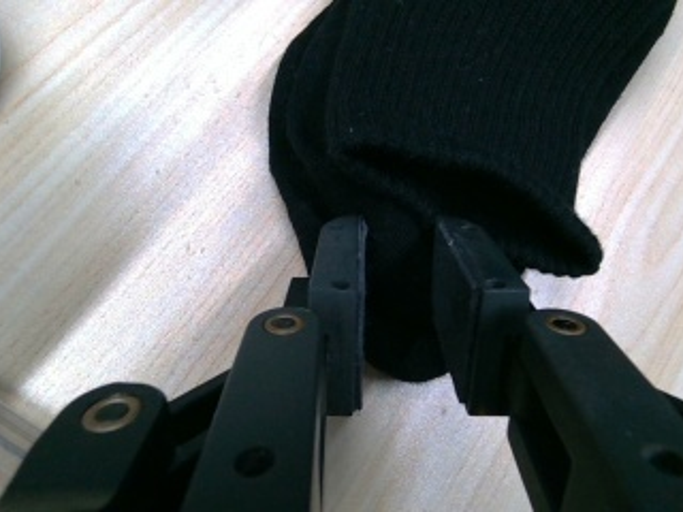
Prompt: For this image, is the camera closer to the spot at (242,199) or not, when compared with the spot at (348,188)?
Response: No.

Prompt: Give an estimate of the distance between the spot at (408,137) and the spot at (242,199). Answer in mm.
Response: Around 46 millimetres.

Prompt: closer to camera: the spot at (466,71) or the spot at (602,417)?
Response: The spot at (602,417).

